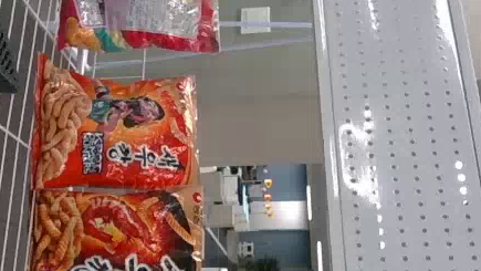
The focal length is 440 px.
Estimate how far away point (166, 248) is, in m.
0.501
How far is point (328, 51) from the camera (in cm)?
58.8
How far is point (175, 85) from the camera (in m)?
0.586
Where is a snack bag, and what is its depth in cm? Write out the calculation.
Pixel: (105, 132)
Opposite edges: (37, 121), (196, 121)
Size in pixels = 196 - 37 = 159 px
Physical size ≈ 19.9 cm
Depth = focal length · physical size / size in pixels = 440 · 19.9 / 159 = 55.1 cm
